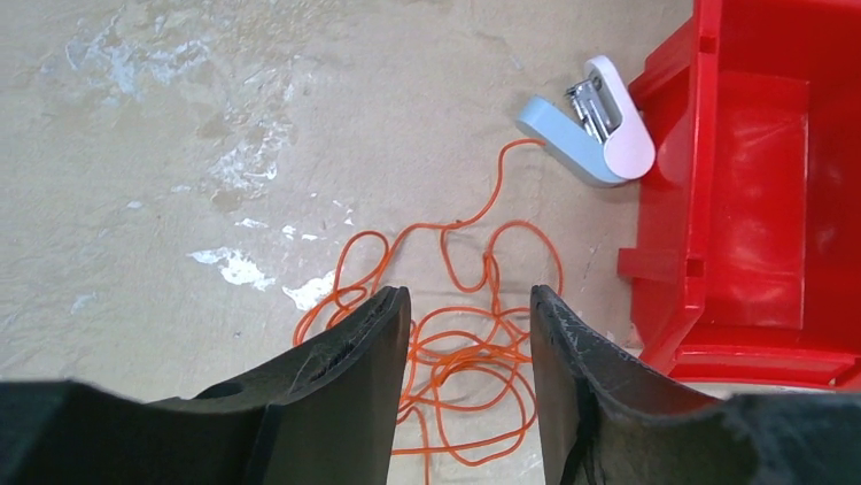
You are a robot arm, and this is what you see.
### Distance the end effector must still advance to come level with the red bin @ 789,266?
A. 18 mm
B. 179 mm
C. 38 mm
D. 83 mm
D

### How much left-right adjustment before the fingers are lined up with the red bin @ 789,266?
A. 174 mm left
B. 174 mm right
B

